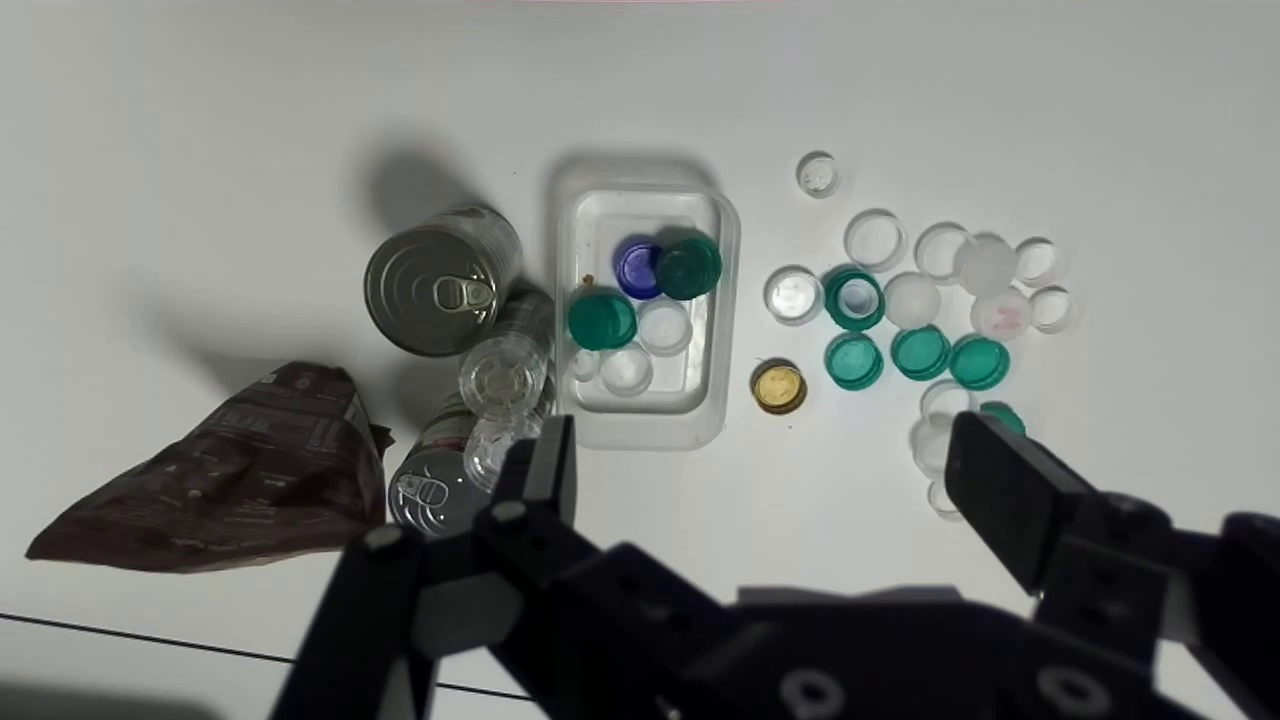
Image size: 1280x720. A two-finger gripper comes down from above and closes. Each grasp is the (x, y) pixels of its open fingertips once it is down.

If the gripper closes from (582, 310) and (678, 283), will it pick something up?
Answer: No

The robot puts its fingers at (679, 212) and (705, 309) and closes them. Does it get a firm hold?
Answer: Yes

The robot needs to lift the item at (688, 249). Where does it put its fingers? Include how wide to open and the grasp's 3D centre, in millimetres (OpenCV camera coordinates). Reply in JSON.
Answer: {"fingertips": [[677, 222], [697, 302]], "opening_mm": 58, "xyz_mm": [40, -67, 477]}

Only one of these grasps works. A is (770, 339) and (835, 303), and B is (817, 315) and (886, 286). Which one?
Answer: B

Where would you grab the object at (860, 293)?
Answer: [[820, 329], [881, 262]]

